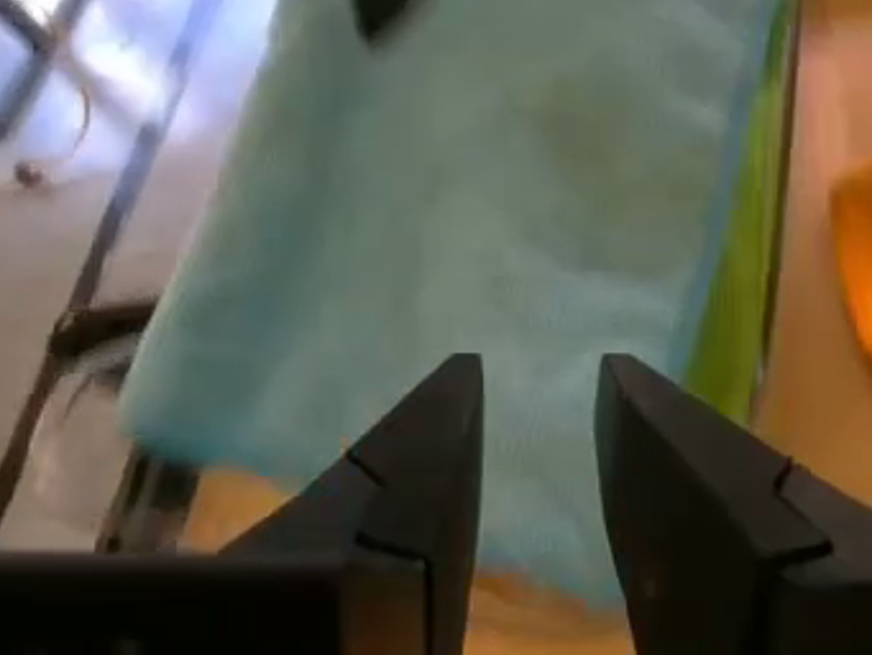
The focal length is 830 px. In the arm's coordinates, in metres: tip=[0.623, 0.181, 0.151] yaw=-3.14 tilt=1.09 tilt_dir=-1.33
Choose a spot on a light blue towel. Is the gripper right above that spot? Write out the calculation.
Light blue towel: at (489, 193)
Going straight down, the gripper lands at: (738, 647)
Gap right in the picture ≈ -0.034 m
Gap up in the picture ≈ 0.105 m
Picture right, in the arm's axes = (cos(yaw), sin(yaw)) = (cos(-3.14), sin(-3.14)) = (-1.000, -0.002)
Picture up, in the arm's axes = (-sin(yaw), cos(yaw)) = (0.002, -1.000)
Move = gap right * picture right + gap up * picture up = -0.034 * (-1.000, -0.002) + 0.105 * (0.002, -1.000) = (0.034, -0.105) m
New position = tip + move = (0.623, 0.181) + (0.034, -0.105) = (0.657, 0.076) m
Distance to move = sqrt(0.034^2 + (-0.105)^2) = 0.110 m
Lined up (within 0.02 m)? 0.110 >= 0.02, so no
